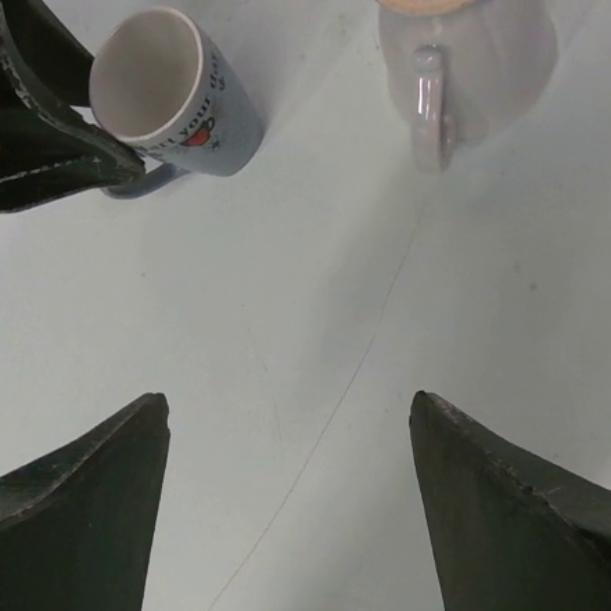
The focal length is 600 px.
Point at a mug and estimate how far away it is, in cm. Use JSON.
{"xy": [186, 130], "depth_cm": 29.6}
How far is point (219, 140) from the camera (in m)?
0.323
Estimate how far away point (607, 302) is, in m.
0.280
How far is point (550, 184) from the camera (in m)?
0.295
